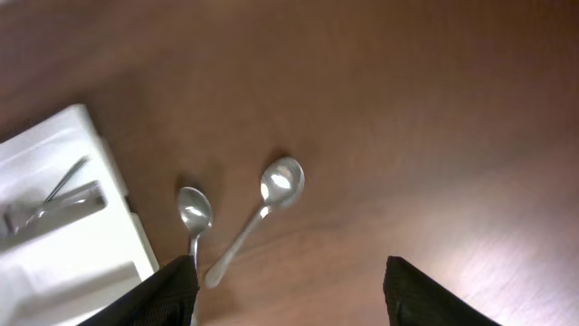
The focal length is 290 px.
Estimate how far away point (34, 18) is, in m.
0.363
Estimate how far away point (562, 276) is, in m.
0.299
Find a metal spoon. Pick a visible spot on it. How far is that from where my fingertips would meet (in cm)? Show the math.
Where the fingertips would meet: at (286, 269), depth ≈ 9.5 cm
Metal spoon: at (282, 177), depth ≈ 33.2 cm
Forward = object depth − fingertip depth = 33.2 − 9.5 = 23.7 cm
Right of the fingertips ≈ -0.5 cm
Down from the fingertips ≈ -1.7 cm
Straight-line distance = √(forward² + right² + down²) = √(23.7² + (-0.5)² + (-1.7)²) = 23.8 cm
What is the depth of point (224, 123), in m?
0.338
